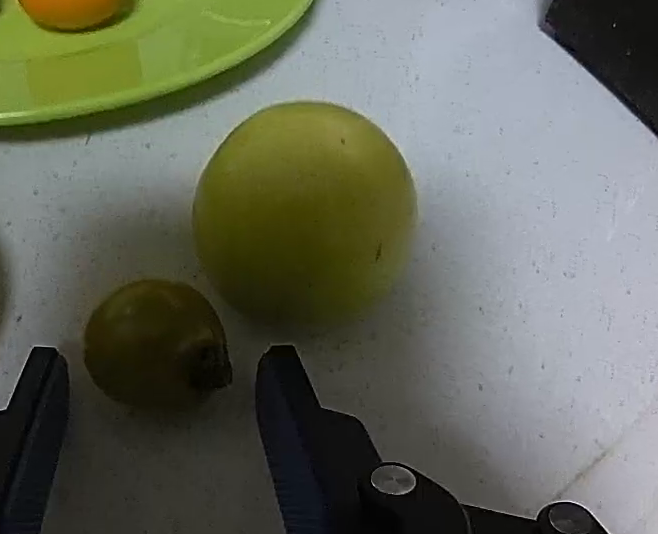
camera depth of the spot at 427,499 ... 8 cm.
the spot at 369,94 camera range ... 20 cm.
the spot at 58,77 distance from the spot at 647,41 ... 22 cm.
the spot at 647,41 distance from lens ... 21 cm.
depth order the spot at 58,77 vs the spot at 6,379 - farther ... The spot at 58,77.
